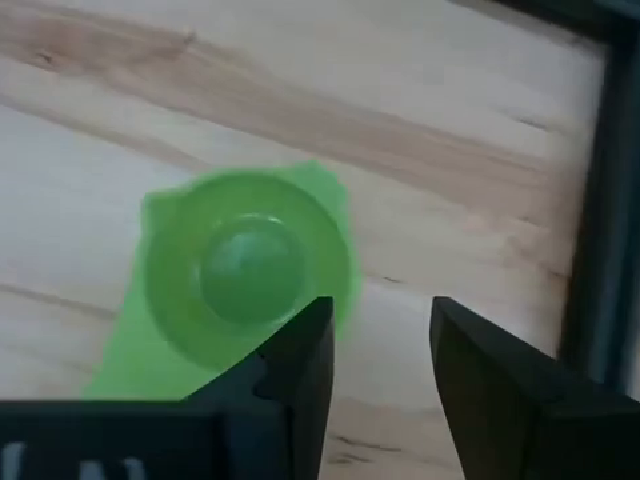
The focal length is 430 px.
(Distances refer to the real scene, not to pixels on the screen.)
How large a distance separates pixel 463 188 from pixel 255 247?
0.313 feet

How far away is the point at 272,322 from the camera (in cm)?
15.7

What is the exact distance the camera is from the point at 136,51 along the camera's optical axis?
179 mm

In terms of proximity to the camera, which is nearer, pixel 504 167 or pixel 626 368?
pixel 626 368

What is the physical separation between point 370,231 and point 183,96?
0.09m

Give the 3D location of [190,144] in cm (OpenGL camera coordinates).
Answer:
(-5.2, 3.8, -17.6)

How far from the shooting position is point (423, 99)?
0.629 feet

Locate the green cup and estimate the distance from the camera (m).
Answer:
[244,279], 0.156 m

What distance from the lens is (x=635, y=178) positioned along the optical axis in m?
0.18

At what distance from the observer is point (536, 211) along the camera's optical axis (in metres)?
0.19

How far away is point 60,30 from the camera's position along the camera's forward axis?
0.580ft

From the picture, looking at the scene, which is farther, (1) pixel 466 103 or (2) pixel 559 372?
(1) pixel 466 103

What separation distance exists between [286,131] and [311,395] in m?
0.13

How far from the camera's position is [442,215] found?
185 millimetres

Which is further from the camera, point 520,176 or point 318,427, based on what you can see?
point 520,176

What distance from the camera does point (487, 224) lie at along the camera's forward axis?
0.612 ft

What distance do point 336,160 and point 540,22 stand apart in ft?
0.41

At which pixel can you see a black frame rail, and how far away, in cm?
(611, 200), 17.7 cm

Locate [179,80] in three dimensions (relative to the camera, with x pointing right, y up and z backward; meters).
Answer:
(-0.057, 0.065, -0.179)
